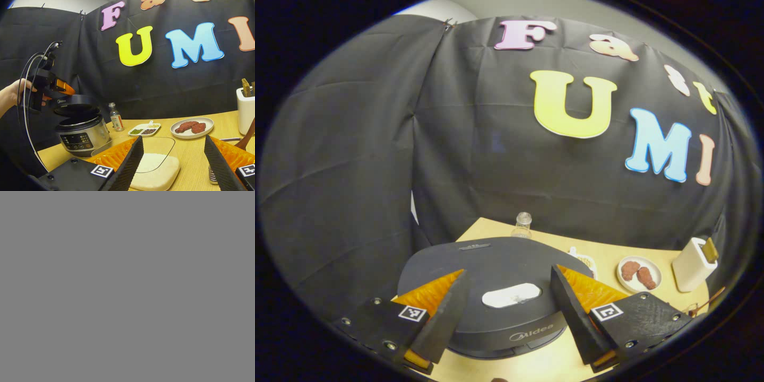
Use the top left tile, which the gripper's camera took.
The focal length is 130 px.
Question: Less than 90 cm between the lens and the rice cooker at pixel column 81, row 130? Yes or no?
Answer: Yes

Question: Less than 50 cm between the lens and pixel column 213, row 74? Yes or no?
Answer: No

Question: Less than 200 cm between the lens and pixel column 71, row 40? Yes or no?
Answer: Yes

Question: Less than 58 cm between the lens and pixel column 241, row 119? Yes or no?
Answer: Yes

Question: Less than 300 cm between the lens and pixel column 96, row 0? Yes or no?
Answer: Yes

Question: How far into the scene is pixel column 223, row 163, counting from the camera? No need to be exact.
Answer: ~6 cm

